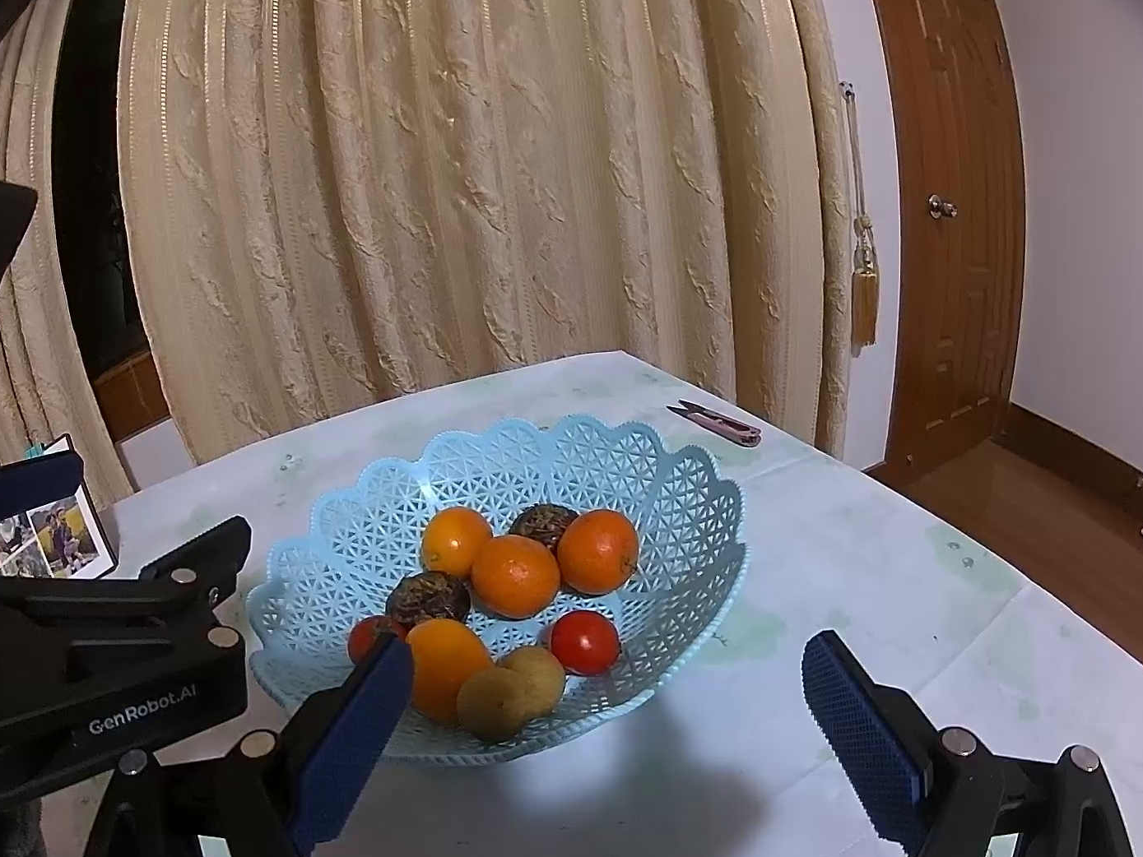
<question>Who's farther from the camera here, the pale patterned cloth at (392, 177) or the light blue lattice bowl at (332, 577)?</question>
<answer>The pale patterned cloth sits farther back.</answer>
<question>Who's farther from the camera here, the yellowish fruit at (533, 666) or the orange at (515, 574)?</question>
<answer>The orange sits farther back.</answer>
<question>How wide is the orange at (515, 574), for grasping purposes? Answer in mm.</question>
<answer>It measures about 38 millimeters.</answer>
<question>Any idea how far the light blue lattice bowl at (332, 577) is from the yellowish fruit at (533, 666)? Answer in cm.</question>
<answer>12.4 centimeters or so.</answer>
